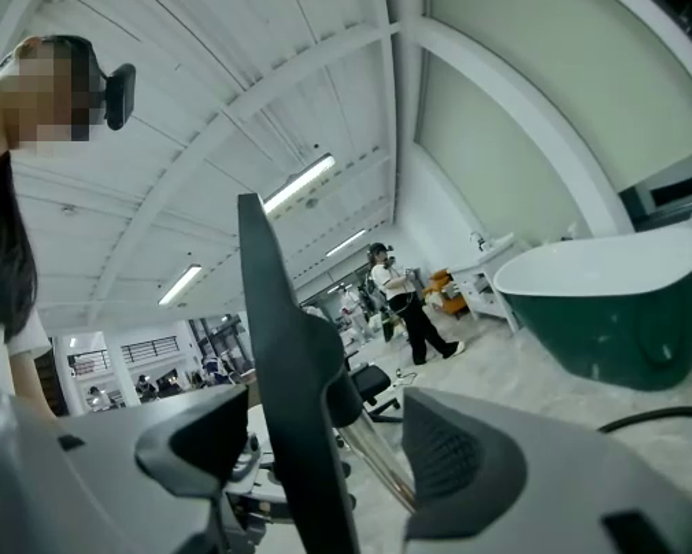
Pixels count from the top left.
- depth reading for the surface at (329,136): 226 cm
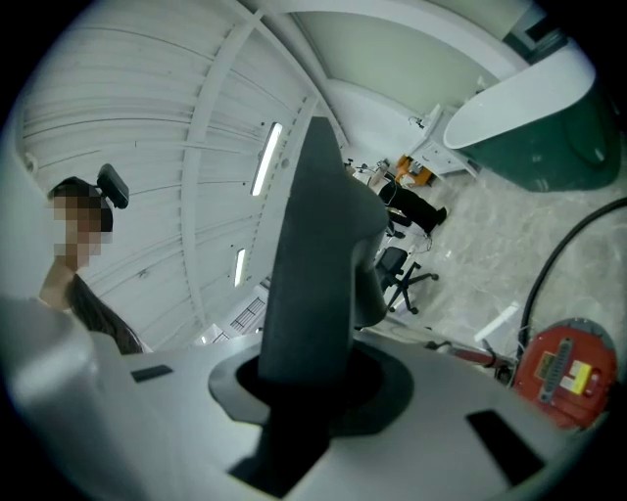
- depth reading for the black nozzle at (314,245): 9 cm
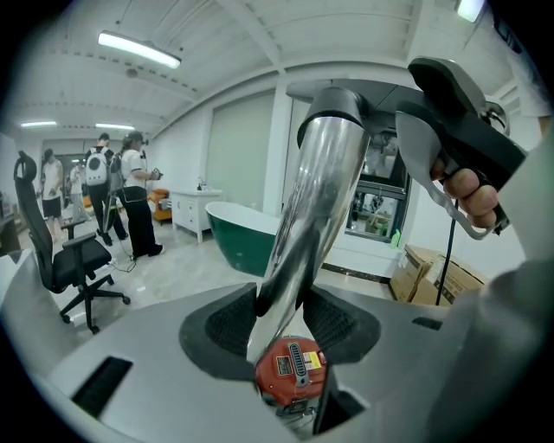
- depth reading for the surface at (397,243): 122 cm
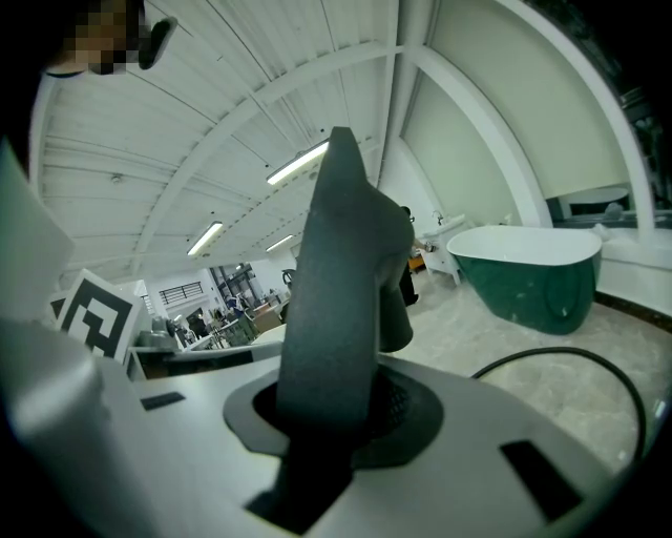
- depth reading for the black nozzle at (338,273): 7 cm
